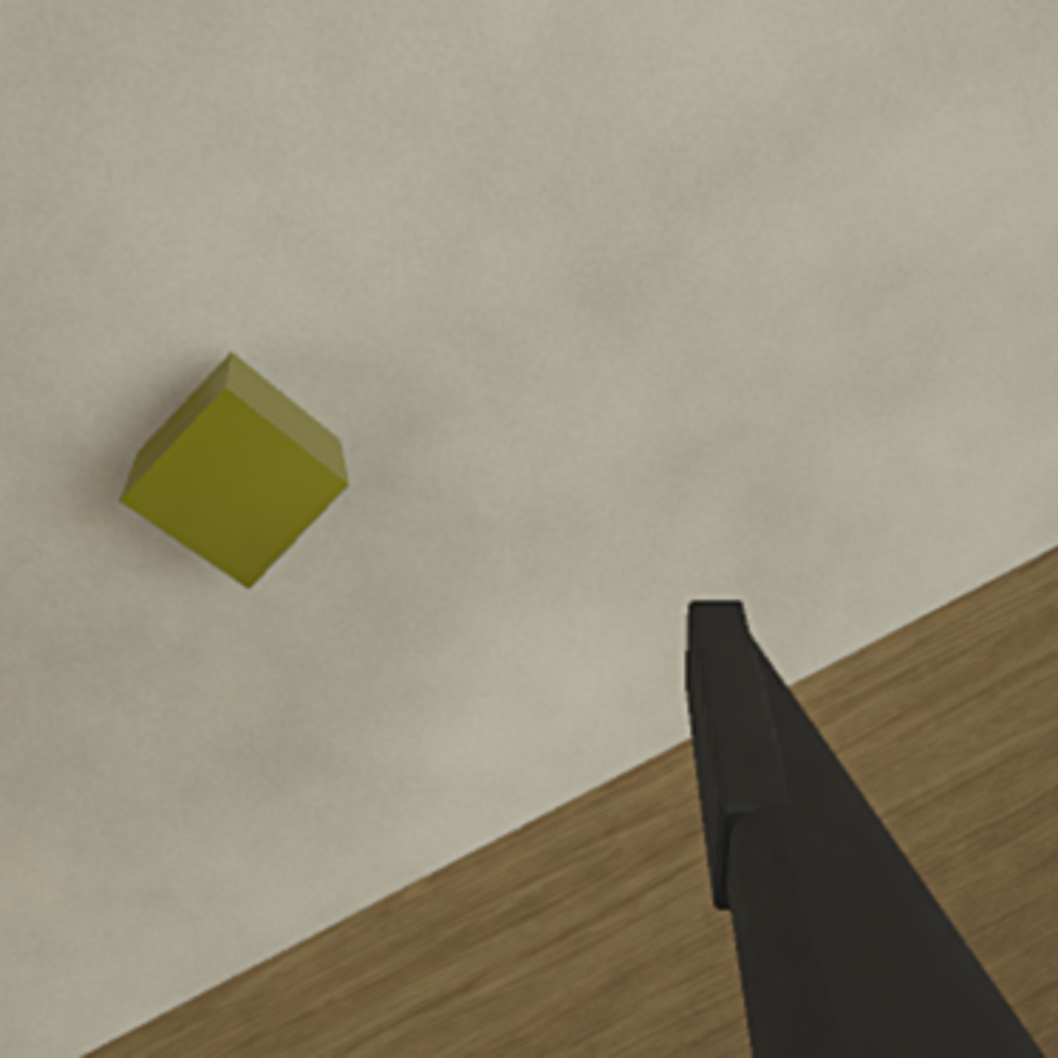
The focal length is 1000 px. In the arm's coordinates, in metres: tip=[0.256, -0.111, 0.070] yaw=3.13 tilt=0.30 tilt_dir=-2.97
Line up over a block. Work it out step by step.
Block: at (236, 473)
Spot straight below the gripper: (274, 533)
Error right in the picture ≈ -0.003 m
Error up in the picture ≈ 0.009 m
Picture right, in the arm's axes = (cos(yaw), sin(yaw)) = (cos(3.13), sin(3.13)) = (-1.000, 0.012)
Picture up, in the arm's axes = (-sin(yaw), cos(yaw)) = (-0.012, -1.000)
Move = error right · picture right + error up · picture up = -0.003 · (-1.000, 0.012) + 0.009 · (-0.012, -1.000) = (0.003, -0.009) m
Goal = tip + move = (0.256, -0.111) + (0.003, -0.009) = (0.259, -0.120) m
Length of the move = √(0.003² + (-0.009)²) = 0.009 m
Lined up already (within 0.02 m)? 0.009 < 0.02, so yes
